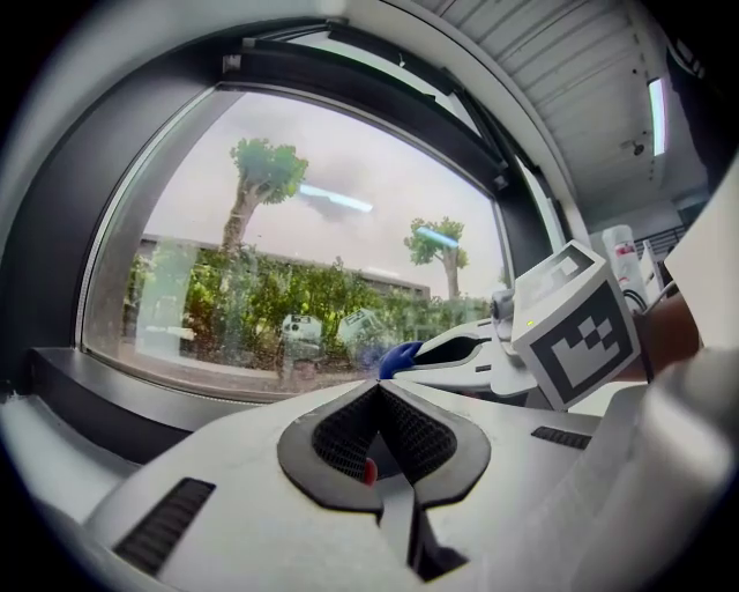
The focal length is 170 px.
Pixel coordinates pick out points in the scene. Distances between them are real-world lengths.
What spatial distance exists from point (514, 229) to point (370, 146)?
1.552 ft

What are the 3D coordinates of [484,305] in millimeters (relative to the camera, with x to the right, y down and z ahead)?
(272, 28, 403)

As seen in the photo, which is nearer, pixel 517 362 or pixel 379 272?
pixel 517 362

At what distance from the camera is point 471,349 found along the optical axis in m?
0.149

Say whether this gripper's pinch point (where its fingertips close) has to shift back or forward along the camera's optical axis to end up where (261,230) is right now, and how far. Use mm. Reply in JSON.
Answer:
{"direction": "forward", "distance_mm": 121}

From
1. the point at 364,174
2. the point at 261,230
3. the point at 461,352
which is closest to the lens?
the point at 461,352

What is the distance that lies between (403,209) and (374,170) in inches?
4.26

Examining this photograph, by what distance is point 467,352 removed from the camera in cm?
15.4

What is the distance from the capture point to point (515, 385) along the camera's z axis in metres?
0.080

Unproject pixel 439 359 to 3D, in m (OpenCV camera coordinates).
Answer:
(0.065, 0.067, 0.170)

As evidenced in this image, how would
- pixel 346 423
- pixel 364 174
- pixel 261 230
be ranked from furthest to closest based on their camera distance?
pixel 364 174, pixel 261 230, pixel 346 423

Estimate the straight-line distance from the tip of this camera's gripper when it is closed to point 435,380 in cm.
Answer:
4.6

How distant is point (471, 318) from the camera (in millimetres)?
381

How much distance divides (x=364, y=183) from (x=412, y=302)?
0.839 feet

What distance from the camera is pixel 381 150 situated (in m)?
0.342

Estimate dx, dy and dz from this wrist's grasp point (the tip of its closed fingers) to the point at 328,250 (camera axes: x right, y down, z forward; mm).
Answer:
(-87, -126, 163)

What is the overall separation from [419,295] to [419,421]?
0.913 ft

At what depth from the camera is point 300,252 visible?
254mm

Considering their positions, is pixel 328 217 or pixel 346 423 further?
pixel 328 217

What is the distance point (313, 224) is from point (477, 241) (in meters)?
0.413

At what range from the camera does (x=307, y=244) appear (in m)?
0.260

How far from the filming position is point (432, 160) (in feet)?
1.334

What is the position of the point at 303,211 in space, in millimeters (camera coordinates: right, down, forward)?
(-124, -140, 262)

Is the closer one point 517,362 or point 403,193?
point 517,362

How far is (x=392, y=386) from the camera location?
0.315 feet

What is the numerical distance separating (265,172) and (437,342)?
374 millimetres

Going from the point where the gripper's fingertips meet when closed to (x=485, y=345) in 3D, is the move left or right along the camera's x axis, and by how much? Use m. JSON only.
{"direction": "right", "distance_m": 0.082}
